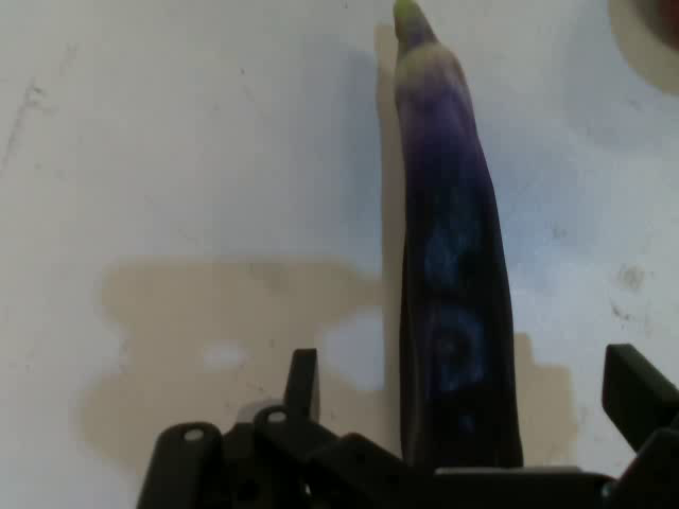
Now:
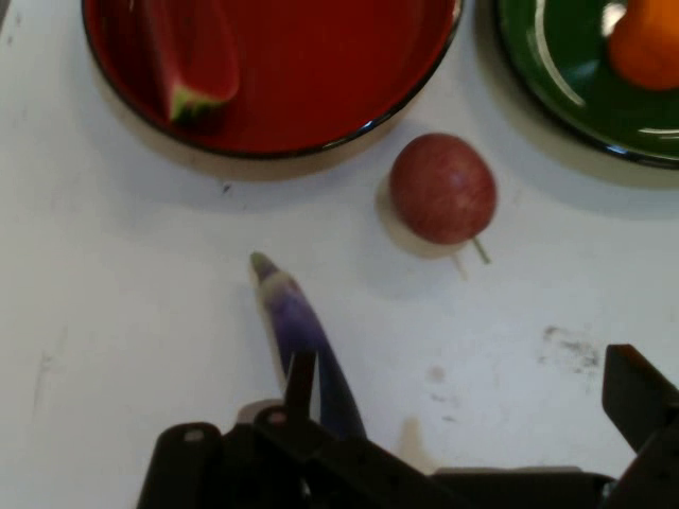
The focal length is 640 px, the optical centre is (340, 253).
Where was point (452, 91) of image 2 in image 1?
out of view
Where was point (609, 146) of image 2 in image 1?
out of view
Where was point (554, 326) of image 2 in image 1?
out of view
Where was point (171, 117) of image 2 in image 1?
out of view
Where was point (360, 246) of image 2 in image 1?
[567, 43]
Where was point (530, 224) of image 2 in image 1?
out of view
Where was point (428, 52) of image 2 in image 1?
out of view
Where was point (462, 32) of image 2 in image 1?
out of view
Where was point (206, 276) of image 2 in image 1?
[310, 24]
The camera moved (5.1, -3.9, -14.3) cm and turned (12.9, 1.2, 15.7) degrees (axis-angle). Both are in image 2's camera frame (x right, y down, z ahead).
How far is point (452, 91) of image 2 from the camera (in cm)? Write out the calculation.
In image 1: out of view, so can't triangulate
Depth by eye ≈ 43.0 cm
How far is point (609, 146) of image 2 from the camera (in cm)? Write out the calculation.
In image 1: out of view, so can't triangulate
Depth by eye ≈ 38.6 cm
